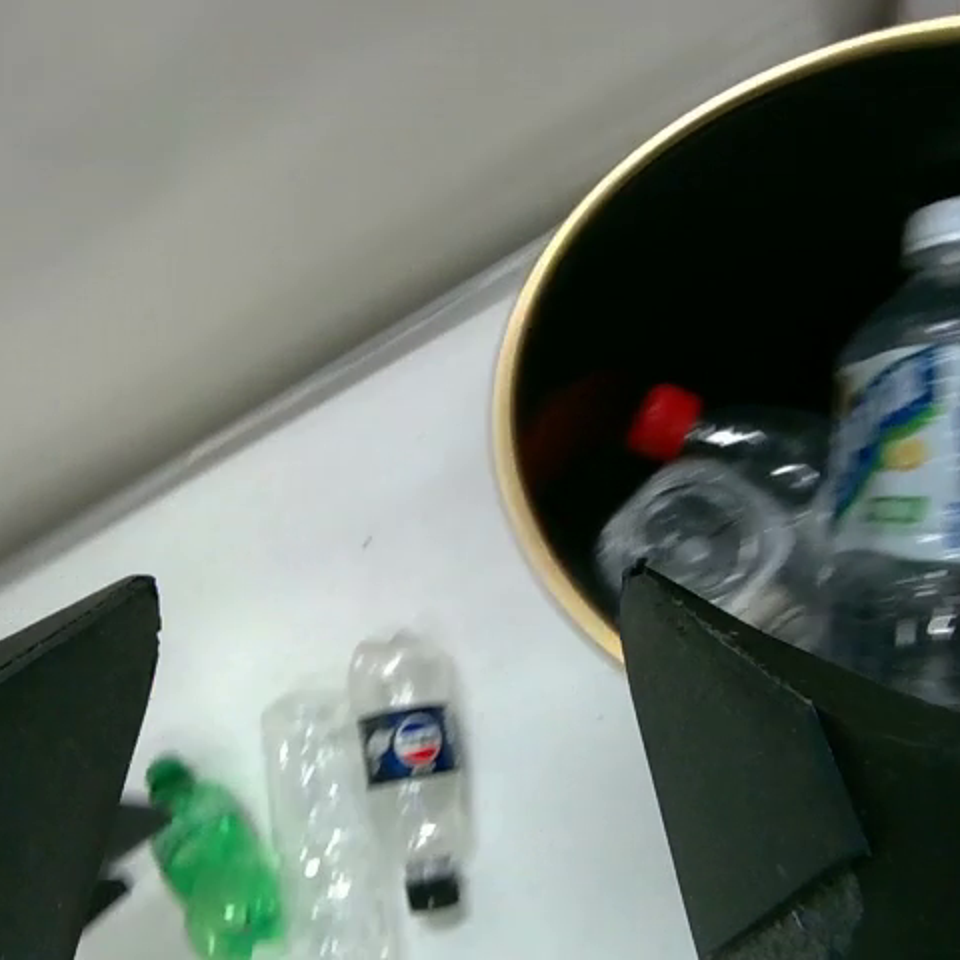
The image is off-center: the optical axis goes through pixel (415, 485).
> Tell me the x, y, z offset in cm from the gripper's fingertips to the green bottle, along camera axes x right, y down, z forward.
(-12.5, 21.1, 34.6)
